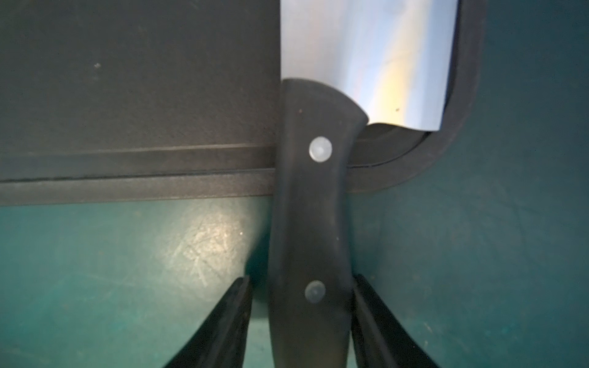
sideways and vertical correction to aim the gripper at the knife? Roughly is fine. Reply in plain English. It needs 20 mm to the right and 93 mm up.
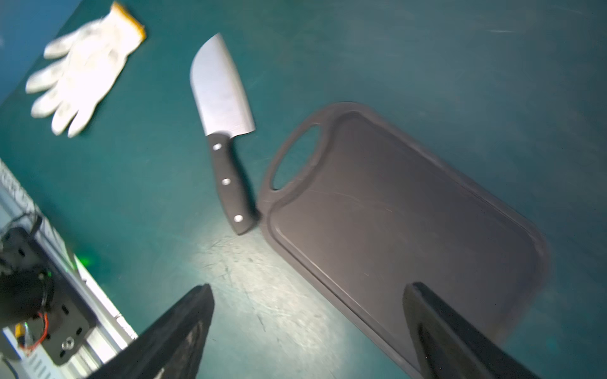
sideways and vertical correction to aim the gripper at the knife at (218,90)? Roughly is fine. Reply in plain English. It needs 126 mm to the left and 67 mm up.
